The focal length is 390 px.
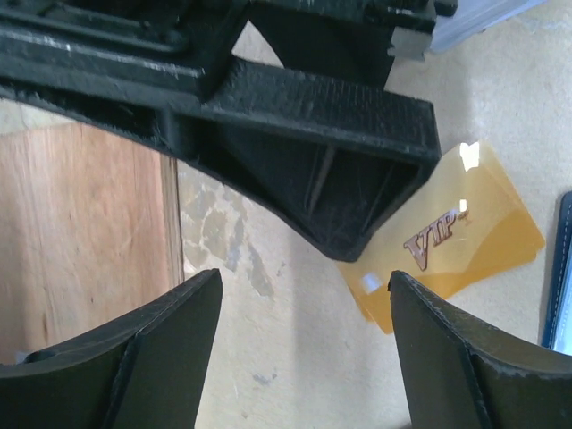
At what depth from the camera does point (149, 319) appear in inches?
3.84

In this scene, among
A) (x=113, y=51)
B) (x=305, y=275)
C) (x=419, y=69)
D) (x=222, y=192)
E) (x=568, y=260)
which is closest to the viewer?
(x=113, y=51)

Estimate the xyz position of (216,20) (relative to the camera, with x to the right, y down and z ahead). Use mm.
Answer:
(-15, -43, 86)

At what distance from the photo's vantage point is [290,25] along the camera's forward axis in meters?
0.152

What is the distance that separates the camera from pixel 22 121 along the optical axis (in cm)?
31.6

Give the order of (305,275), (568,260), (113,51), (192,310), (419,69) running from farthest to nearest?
(305,275)
(419,69)
(568,260)
(192,310)
(113,51)

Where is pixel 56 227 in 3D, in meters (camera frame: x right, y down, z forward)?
(-0.166, 0.010, 0.296)

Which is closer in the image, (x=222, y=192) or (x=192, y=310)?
(x=192, y=310)

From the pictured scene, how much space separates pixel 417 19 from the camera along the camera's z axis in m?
0.083

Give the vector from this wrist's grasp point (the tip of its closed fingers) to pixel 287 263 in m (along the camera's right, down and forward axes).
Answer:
(-0.006, 0.002, 0.074)

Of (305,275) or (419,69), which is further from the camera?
(305,275)

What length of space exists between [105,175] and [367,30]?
0.202 meters

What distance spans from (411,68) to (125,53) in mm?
146

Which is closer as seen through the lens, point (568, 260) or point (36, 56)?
point (36, 56)

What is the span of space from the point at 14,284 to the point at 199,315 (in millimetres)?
274

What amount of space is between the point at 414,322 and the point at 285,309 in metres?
0.127

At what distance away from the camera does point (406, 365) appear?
113 mm

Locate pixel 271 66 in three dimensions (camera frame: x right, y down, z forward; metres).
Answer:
(-0.003, -0.034, 0.090)

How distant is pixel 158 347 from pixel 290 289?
13.3cm

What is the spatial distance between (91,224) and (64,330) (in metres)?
0.086

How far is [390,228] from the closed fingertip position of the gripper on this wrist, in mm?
58

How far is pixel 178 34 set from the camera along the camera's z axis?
0.080 meters

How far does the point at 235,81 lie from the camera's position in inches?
3.39

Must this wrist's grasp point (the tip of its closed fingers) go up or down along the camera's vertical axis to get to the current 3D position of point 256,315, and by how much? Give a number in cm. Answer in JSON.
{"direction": "down", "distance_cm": 3.5}

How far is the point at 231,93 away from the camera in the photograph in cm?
8.4

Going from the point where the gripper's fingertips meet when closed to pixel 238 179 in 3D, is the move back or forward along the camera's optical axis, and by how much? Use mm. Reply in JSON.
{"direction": "back", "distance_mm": 33}

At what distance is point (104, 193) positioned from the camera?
0.891 feet
